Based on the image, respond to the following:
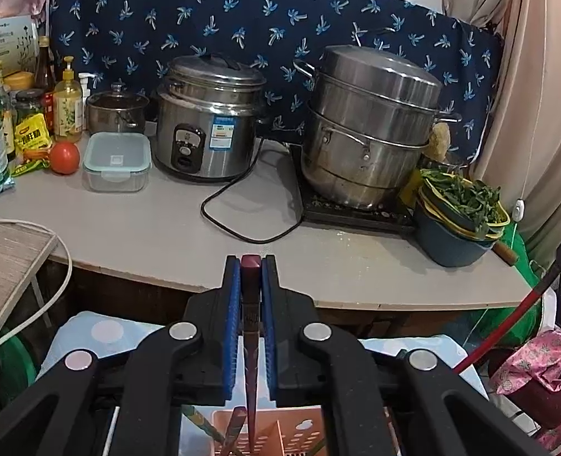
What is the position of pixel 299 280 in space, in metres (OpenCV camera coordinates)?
(0.033, 0.091, 0.586)

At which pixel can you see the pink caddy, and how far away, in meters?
(271, 454), 0.297 meters

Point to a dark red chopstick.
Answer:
(251, 371)

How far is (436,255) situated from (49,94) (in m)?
1.039

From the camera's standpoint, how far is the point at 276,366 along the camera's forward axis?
0.075 m

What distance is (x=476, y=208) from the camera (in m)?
0.604

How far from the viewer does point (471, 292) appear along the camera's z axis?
0.653 m

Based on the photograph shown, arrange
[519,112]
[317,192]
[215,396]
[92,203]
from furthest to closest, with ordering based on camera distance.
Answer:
[519,112] → [317,192] → [92,203] → [215,396]

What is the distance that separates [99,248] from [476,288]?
0.764 meters

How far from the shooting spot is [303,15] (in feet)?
2.606

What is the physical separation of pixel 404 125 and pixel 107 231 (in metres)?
0.596

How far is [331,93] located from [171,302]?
50.9 centimetres

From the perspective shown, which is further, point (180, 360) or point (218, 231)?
point (218, 231)

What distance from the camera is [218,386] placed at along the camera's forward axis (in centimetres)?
6.9

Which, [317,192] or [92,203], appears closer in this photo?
[92,203]

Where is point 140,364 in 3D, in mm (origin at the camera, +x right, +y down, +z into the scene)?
(-30, 31, 66)

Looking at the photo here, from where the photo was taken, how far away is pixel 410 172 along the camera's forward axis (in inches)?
28.93

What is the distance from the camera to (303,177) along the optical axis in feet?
2.617

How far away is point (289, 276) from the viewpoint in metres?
0.591
